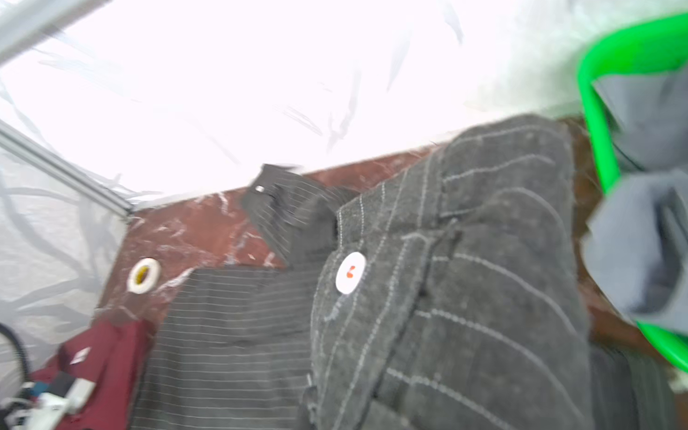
Input: Are the camera and the green basket at column 596, row 134 separated by more than 200 mm? True or false?
Output: True
Input: Between the green basket at column 596, row 134 and the surface at column 278, row 239, how far is it? In millimetres, please. Number only.
Output: 454
Input: Which is further into the scene, the surface at column 673, row 211 or the surface at column 335, row 164?
Output: surface at column 335, row 164
Input: Looking at this photo, what's the depth of the surface at column 384, row 106? In millimetres, please. Number only.
Output: 536
Input: Given 500 mm, is the light grey shirt at column 682, row 230 nearer the camera than that? True or false?
Output: True
Input: Determine whether the surface at column 266, row 154 is positioned at a distance of less than 300 mm from the camera. True or false?
Output: False
